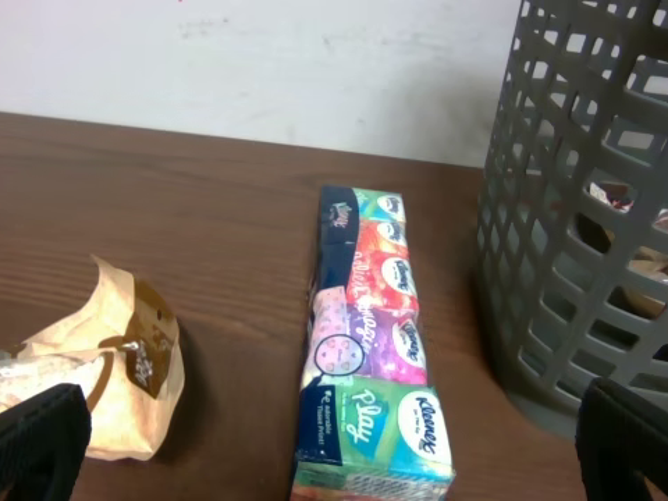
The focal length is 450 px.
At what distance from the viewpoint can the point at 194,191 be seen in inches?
19.06

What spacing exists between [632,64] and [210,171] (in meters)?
0.433

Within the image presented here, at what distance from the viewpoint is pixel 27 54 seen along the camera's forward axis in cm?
55.7

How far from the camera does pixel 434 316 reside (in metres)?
0.370

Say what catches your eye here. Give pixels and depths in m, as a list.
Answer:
- colourful Kleenex tissue pack (372, 334): 0.256 m
- white wall (202, 63): 0.561 m
- crumpled brown-and-white packet (118, 369): 0.228 m

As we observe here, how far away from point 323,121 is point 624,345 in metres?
0.455

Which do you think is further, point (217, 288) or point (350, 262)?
point (217, 288)

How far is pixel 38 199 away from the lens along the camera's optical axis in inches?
17.02

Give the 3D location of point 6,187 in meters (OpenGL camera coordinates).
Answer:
(-0.341, 0.066, -0.443)

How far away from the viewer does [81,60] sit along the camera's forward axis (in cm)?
56.1

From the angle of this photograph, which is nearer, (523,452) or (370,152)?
(523,452)

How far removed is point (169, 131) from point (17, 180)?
206mm

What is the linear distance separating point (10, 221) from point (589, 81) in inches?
18.00

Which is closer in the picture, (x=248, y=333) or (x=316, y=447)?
(x=316, y=447)

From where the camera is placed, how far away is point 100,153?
0.527 meters

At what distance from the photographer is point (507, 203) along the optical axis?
1.031 ft

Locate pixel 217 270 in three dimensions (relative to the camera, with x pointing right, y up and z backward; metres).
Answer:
(-0.100, -0.017, -0.381)

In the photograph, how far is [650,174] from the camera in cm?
18.1
